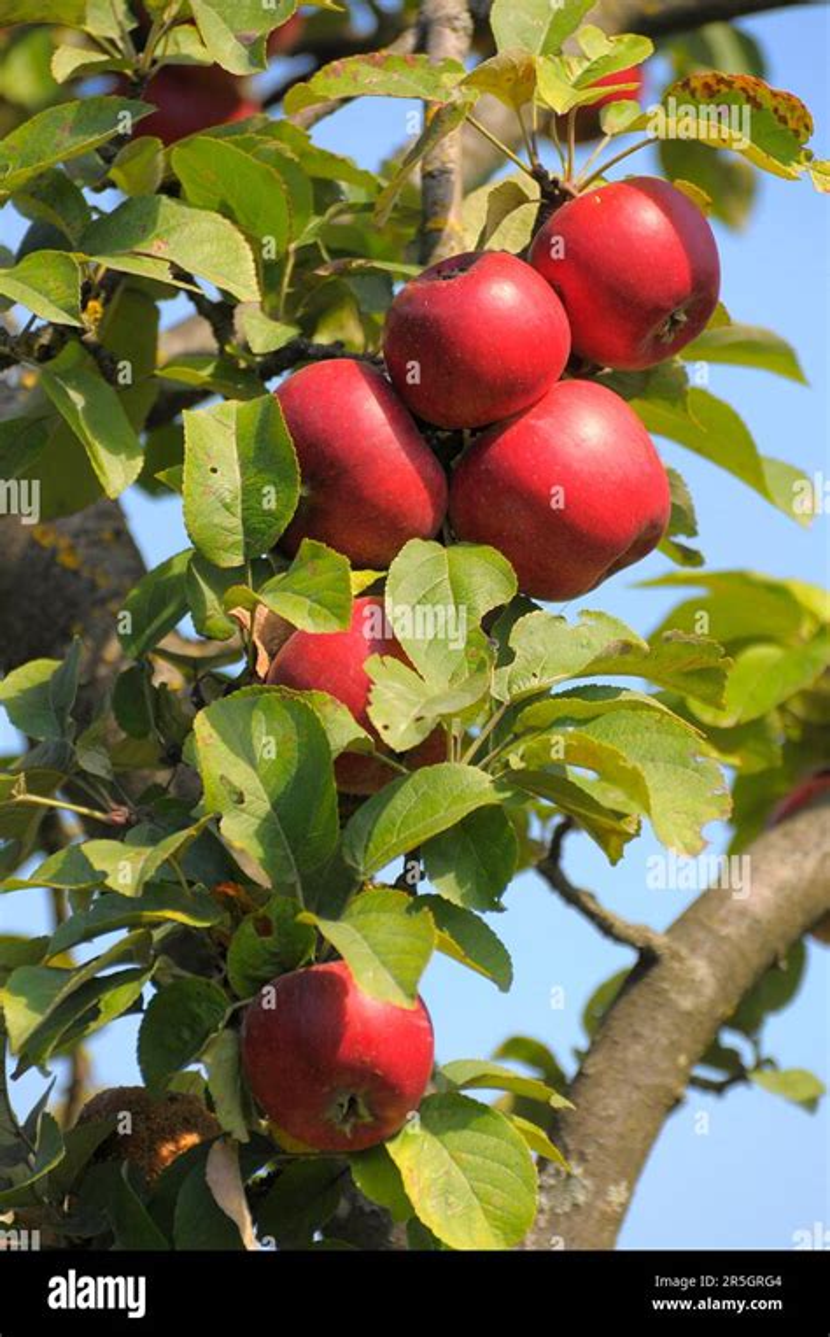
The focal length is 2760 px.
Hey, how wide's the ripe apple at (564,491)? Report lengths in mm.
74
Please tell me the depth of the green leaf at (606,657) as seen from the camera. Report lengths in mm.
904
Edge to edge, how wide is the twig at (594,908)? Report lengths in mm.
8
